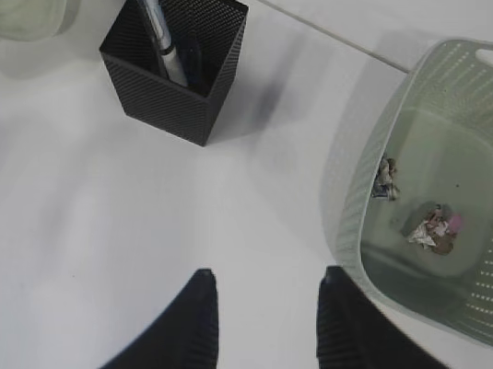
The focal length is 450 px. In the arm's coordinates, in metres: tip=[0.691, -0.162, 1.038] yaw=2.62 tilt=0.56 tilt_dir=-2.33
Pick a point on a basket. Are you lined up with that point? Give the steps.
Basket: at (468, 185)
Spot straight below the gripper: (216, 252)
Offset right in the picture ≈ 0.227 m
Offset up in the picture ≈ 0.057 m
Picture right, in the arm's axes = (cos(yaw), sin(yaw)) = (cos(2.62), sin(2.62)) = (-0.867, 0.498)
Picture up, in the arm's axes = (-sin(yaw), cos(yaw)) = (-0.498, -0.867)
Move = offset right × picture right + offset up × picture up = 0.227 × (-0.867, 0.498) + 0.057 × (-0.498, -0.867) = (-0.225, 0.064) m
Goal = tip + move = (0.691, -0.162) + (-0.225, 0.064) = (0.466, -0.098) m
Length of the move = √((-0.225)² + 0.064²) = 0.234 m
Lined up (within 0.02 m)? 0.234 ≥ 0.02, so no
